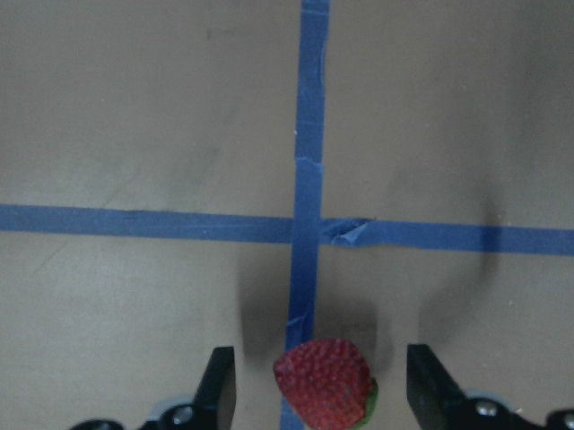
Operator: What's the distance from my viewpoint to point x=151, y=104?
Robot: roughly 14.9 cm
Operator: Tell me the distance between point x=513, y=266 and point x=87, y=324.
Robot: roughly 16.5 cm
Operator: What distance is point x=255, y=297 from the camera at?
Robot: roughly 15.9 cm
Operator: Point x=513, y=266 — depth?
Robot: roughly 15.8 cm
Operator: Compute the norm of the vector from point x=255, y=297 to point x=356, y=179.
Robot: roughly 5.9 cm
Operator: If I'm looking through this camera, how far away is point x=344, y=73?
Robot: roughly 14.8 cm
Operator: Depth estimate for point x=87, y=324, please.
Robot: roughly 16.0 cm
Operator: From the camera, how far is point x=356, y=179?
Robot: roughly 15.3 cm
